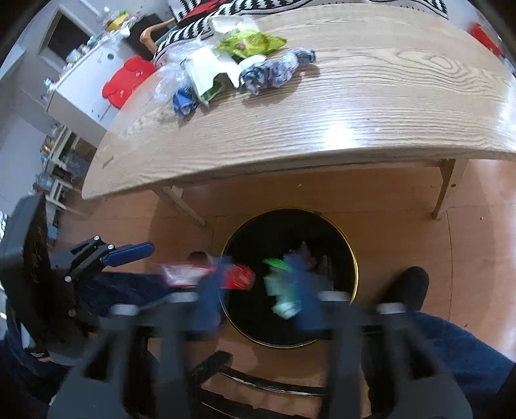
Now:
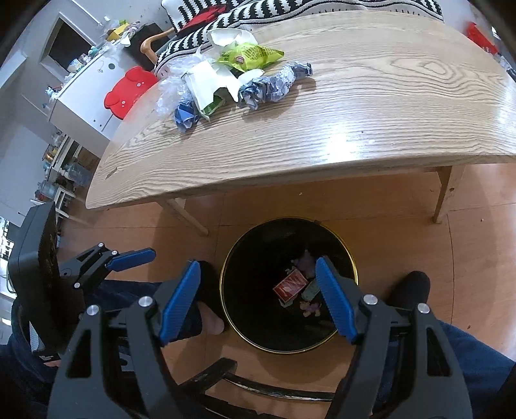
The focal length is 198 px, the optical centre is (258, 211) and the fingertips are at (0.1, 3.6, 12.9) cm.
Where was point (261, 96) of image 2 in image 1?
[262, 81]
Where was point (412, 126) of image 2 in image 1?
[419, 117]
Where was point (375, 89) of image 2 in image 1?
[381, 78]
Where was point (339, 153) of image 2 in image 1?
[343, 140]
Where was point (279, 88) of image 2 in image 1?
[281, 73]
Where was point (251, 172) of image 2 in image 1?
[250, 158]
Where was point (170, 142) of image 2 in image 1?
[168, 129]
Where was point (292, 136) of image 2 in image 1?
[294, 121]
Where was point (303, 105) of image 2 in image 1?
[307, 91]
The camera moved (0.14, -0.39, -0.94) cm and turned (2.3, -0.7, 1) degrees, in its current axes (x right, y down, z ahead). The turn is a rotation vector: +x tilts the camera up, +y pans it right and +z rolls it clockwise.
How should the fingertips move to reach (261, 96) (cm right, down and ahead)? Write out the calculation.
Match in image 1: (262, 81)
Lens distortion: too large to triangulate
Depth ~ 19.1 cm
Right of the camera ~ 0.3 cm
Down from the camera ~ -12.6 cm
Offset = (right, down, depth) - fingertips = (0.3, -12.6, 19.1) - (0.1, 3.6, 12.9) = (0.2, -16.2, 6.2) cm
If I closed now, would that point be between the fingertips? no
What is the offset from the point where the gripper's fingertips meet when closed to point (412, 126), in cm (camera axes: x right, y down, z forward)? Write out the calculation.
Match in image 1: (419, 117)
Lens distortion: too large to triangulate
Depth ~ 12.5 cm
Right of the camera ~ 13.8 cm
Down from the camera ~ -7.6 cm
Offset = (right, down, depth) - fingertips = (13.8, -7.6, 12.5) - (0.1, 3.6, 12.9) = (13.7, -11.2, -0.4) cm
If I closed now, would that point be between the fingertips? no
